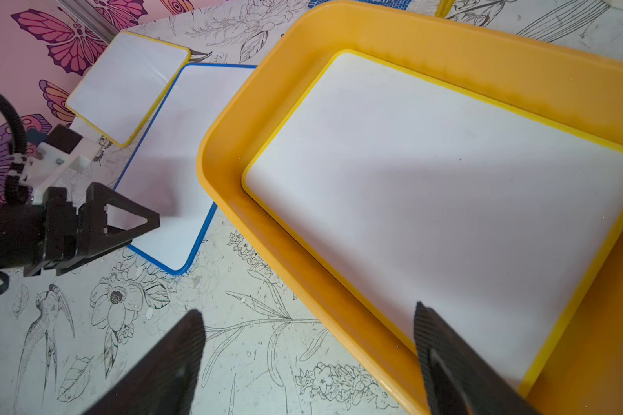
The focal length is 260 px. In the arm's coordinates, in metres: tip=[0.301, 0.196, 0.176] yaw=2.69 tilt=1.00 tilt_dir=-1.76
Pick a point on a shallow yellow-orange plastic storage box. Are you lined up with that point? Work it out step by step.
Shallow yellow-orange plastic storage box: pixel (468, 54)
Going straight down, the gripper lands at: (376, 325)
Error right in the image ≈ 0.112 m
Error up in the image ≈ 0.204 m
Image right, in the arm's axes = (cos(yaw), sin(yaw)) = (cos(2.69), sin(2.69)) = (-0.900, 0.436)
Image up, in the arm's axes = (-sin(yaw), cos(yaw)) = (-0.436, -0.900)
Move = error right × image right + error up × image up = 0.112 × (-0.900, 0.436) + 0.204 × (-0.436, -0.900) = (-0.190, -0.135) m
New position = tip + move = (0.301, 0.196) + (-0.190, -0.135) = (0.111, 0.061) m
Length of the move = √((-0.190)² + (-0.135)²) = 0.233 m
Lined up (within 0.02 m)? 0.233 ≥ 0.02, so no
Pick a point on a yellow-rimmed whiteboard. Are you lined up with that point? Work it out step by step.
Yellow-rimmed whiteboard: pixel (447, 197)
Going straight down, the gripper lands at: (376, 325)
Error right in the image ≈ 0.072 m
Error up in the image ≈ 0.094 m
Image right, in the arm's axes = (cos(yaw), sin(yaw)) = (cos(2.69), sin(2.69)) = (-0.900, 0.436)
Image up, in the arm's axes = (-sin(yaw), cos(yaw)) = (-0.436, -0.900)
Move = error right × image right + error up × image up = 0.072 × (-0.900, 0.436) + 0.094 × (-0.436, -0.900) = (-0.106, -0.053) m
New position = tip + move = (0.301, 0.196) + (-0.106, -0.053) = (0.195, 0.143) m
Length of the move = √((-0.106)² + (-0.053)²) = 0.119 m
Lined up (within 0.02 m)? 0.119 ≥ 0.02, so no
